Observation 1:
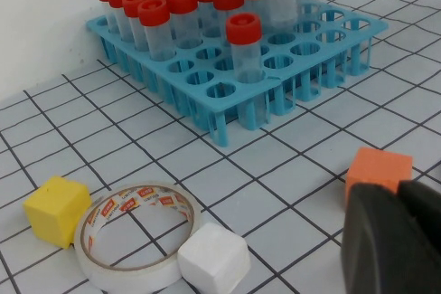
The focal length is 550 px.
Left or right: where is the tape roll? left
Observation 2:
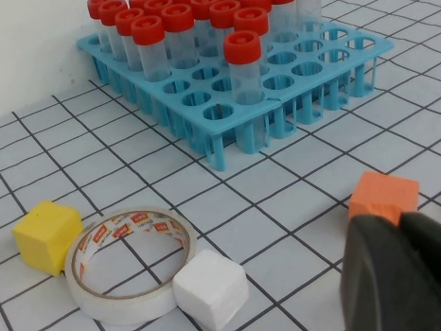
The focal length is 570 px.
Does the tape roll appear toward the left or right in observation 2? left
